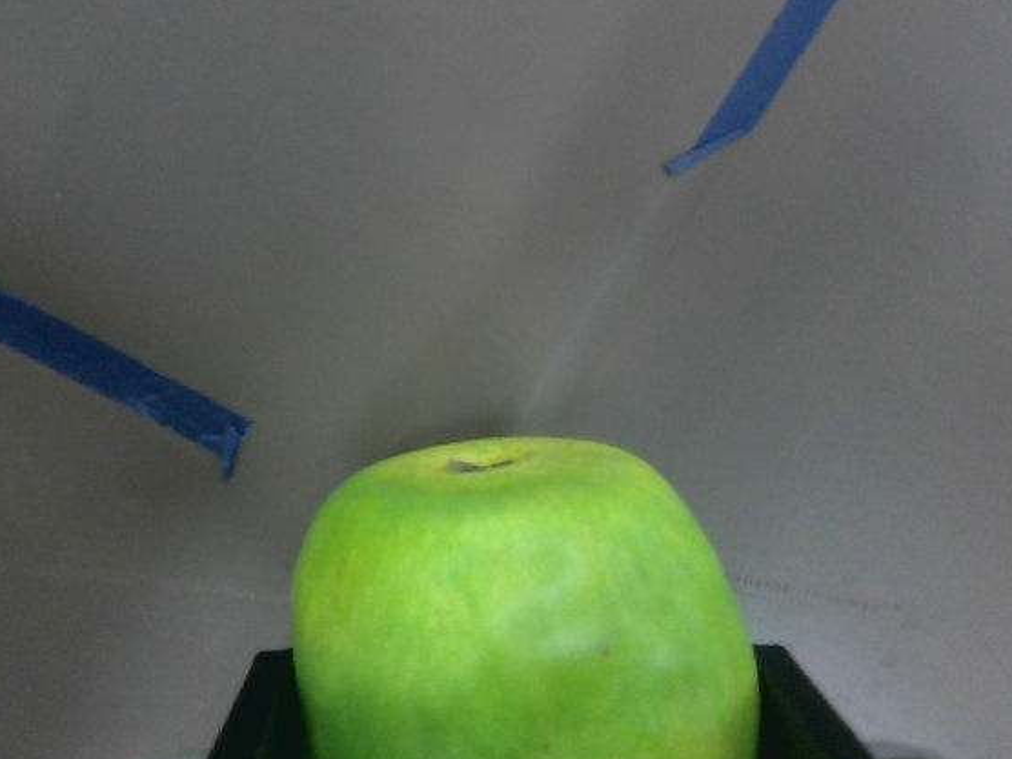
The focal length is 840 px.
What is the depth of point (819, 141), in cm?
19.3
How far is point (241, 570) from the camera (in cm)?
18.9
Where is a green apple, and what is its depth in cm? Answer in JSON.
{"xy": [521, 636], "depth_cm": 12.9}
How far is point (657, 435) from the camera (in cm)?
20.1
